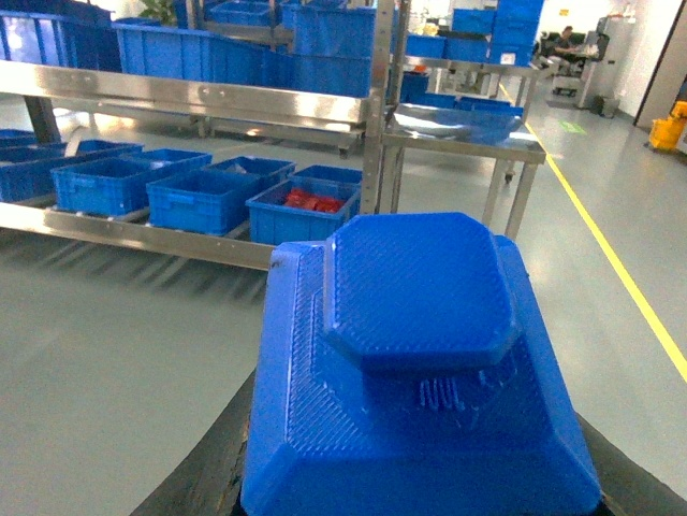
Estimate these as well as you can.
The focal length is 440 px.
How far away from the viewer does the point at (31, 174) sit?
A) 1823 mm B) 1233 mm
A
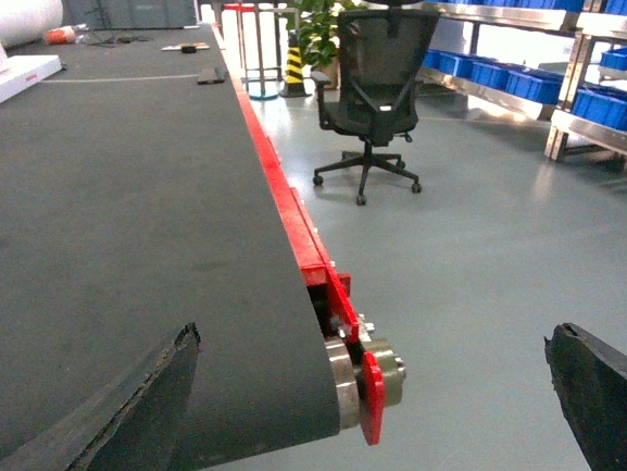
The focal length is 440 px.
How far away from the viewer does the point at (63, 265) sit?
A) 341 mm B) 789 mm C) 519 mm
C
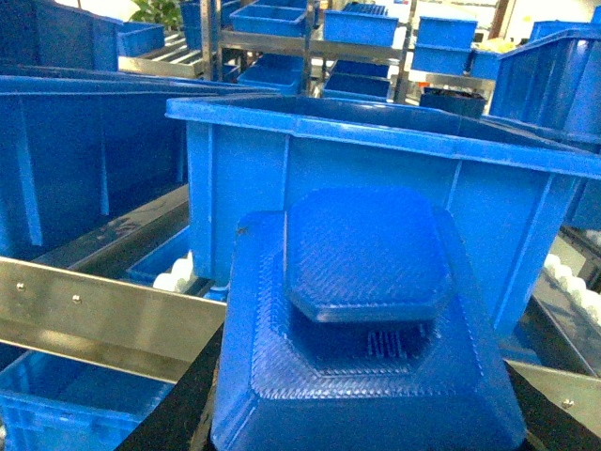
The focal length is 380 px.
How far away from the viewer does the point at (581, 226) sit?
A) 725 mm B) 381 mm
A
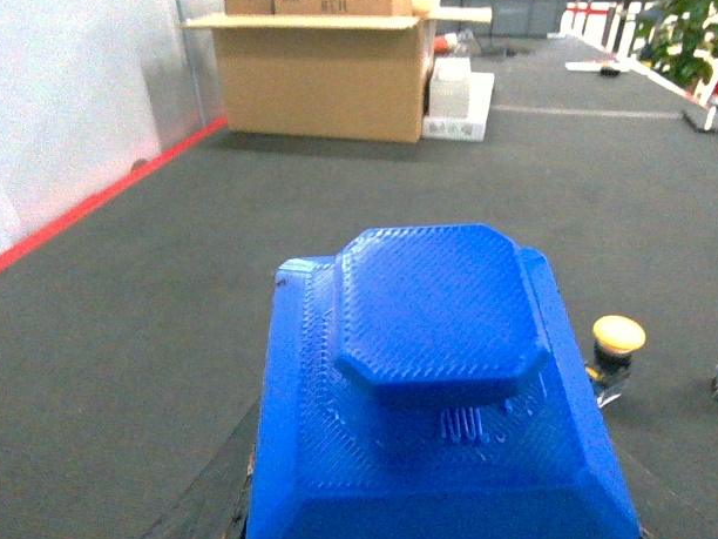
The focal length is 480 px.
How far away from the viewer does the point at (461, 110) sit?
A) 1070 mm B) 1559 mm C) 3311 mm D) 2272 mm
A
